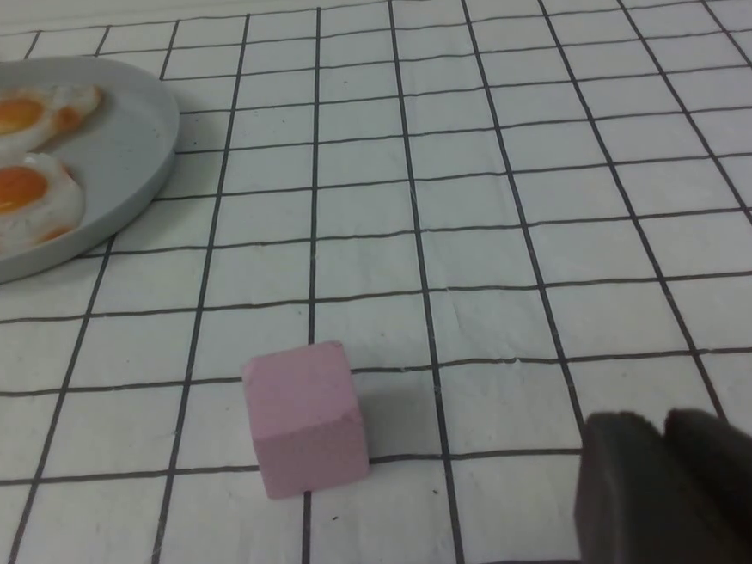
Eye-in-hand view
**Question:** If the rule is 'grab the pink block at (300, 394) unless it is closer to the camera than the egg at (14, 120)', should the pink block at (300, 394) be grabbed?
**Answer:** No.

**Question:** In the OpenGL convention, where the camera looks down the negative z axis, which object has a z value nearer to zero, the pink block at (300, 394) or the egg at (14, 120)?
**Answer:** The pink block.

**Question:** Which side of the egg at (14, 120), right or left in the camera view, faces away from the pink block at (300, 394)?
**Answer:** Left.

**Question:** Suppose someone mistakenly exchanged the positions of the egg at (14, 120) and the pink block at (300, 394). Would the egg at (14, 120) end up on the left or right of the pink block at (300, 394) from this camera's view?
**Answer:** Right.

